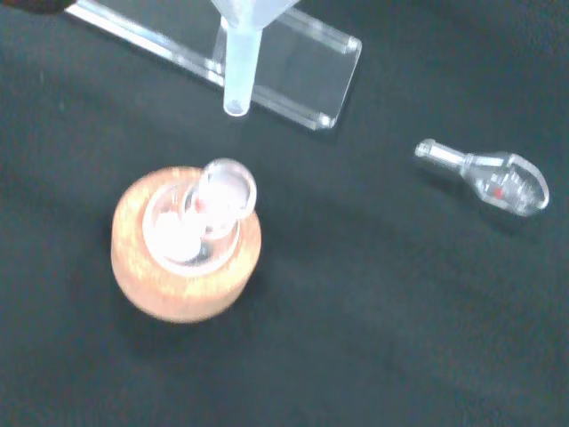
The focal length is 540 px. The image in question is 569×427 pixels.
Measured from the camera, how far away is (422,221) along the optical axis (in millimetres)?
385

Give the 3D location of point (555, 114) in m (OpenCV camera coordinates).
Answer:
(0.242, -0.091, 0.496)

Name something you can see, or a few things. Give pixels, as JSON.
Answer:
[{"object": "cork ring", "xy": [182, 262]}]

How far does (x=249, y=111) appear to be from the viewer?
38.5cm

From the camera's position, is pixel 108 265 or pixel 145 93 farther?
pixel 145 93

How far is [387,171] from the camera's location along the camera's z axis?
1.305 feet

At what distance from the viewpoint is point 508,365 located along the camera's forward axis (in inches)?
13.73

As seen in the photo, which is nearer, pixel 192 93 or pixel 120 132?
pixel 120 132

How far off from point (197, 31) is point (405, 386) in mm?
287

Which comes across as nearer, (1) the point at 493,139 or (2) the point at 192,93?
(2) the point at 192,93

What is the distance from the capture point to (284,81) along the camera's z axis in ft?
1.345

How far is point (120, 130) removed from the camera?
0.343 meters

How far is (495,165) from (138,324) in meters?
0.280

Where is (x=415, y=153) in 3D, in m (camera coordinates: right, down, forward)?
(0.098, -0.047, 0.415)

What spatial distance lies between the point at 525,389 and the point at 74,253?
283 millimetres

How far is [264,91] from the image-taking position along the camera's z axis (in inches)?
15.70

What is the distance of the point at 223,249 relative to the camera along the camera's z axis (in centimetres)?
28.7

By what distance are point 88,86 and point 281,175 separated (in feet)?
0.448
